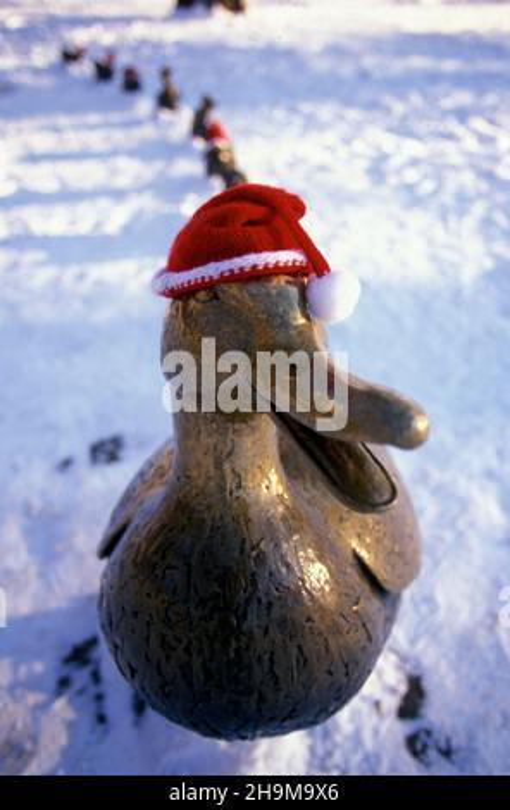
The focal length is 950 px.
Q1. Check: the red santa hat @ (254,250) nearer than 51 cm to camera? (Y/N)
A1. N.

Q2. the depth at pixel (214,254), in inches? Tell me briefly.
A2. From where the picture was taken, pixel (214,254) is about 48.4 in away.

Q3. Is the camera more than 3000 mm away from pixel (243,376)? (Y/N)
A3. N.

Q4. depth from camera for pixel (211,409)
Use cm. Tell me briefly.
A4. From the lens, pixel (211,409) is about 132.2 cm away.

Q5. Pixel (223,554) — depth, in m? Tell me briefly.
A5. From the lens, pixel (223,554) is about 1.440 m away.

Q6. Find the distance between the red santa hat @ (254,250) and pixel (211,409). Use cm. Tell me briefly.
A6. The segment joining the red santa hat @ (254,250) and pixel (211,409) has a length of 23.7 cm.

